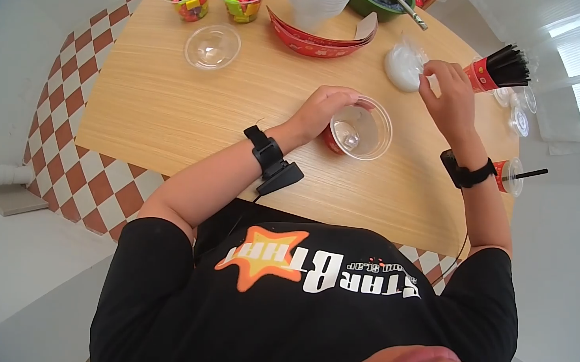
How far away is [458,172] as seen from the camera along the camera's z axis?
32.6 cm

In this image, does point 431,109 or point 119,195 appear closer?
point 431,109

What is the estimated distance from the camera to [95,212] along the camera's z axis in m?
0.992

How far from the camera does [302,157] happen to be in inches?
15.85

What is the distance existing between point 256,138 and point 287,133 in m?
0.044

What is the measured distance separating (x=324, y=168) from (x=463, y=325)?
0.318 m

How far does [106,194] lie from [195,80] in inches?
40.41

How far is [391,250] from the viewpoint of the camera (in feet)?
0.934

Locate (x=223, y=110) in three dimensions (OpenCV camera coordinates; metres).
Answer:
(-0.109, -0.118, 0.379)

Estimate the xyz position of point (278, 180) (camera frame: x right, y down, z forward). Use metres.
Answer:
(-0.017, -0.001, 0.358)

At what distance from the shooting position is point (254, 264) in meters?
0.226

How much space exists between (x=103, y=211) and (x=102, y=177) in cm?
17.7

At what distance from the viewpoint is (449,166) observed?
0.360 meters

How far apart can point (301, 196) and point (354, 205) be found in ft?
0.326

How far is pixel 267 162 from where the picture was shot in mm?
349

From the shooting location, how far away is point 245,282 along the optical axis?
0.208 m

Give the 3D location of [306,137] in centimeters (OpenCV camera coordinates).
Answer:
(2.3, -6.1, 33.7)

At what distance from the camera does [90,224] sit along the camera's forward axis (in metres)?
0.991

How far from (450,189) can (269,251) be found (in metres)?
0.448
